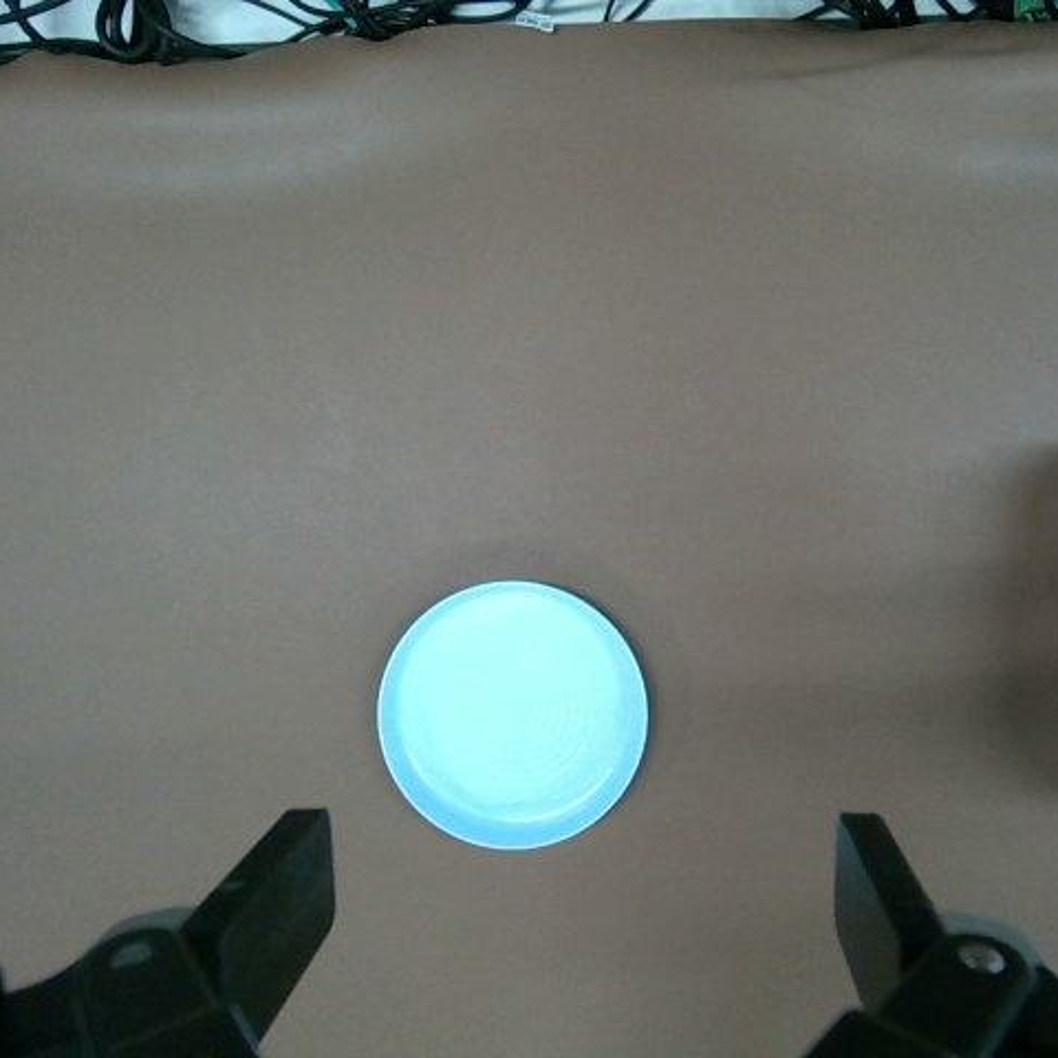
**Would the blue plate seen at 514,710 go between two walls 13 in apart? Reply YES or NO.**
YES

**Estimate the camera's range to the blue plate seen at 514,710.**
602 mm, roughly.

